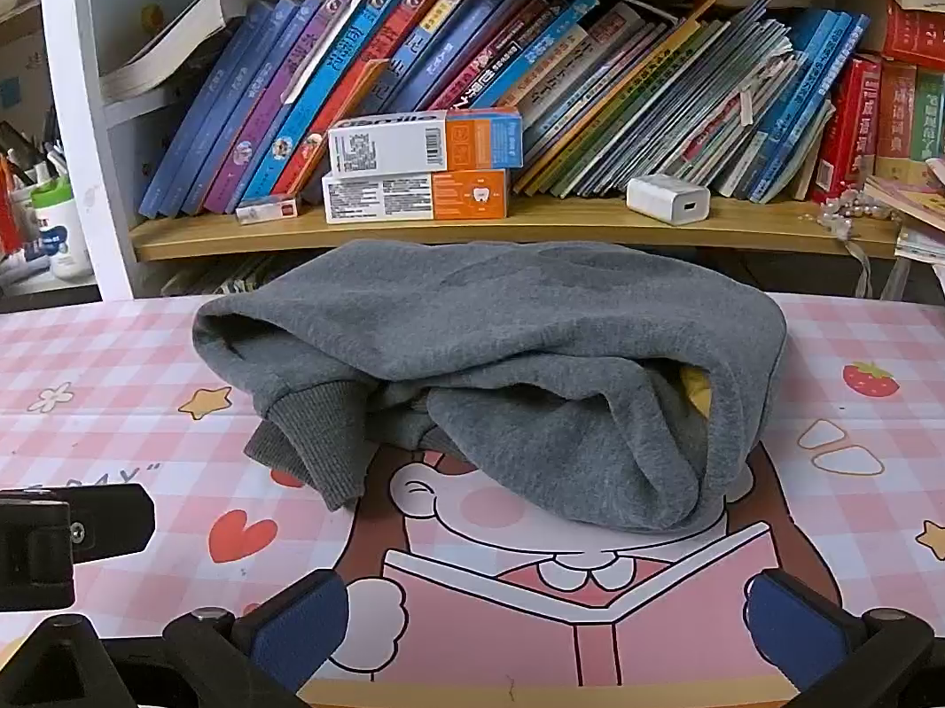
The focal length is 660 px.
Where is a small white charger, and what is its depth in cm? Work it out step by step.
Position in the image: (667, 199)
Edge pixels: (626, 186), (709, 212)
Size in the image = √((709 - 626)² + (212 - 186)²) = 87 px
Physical size ≈ 6.8 cm
Depth = focal length · physical size / size in the image = 660 · 6.8 / 87 = 51.6 cm
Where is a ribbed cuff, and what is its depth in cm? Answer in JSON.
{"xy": [302, 450], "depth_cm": 27.4}
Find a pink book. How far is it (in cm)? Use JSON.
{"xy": [577, 610], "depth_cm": 24.7}
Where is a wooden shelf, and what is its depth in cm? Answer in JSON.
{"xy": [533, 224], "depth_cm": 49.0}
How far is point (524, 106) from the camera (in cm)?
49.5
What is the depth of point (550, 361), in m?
0.26
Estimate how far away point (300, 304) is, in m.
0.30
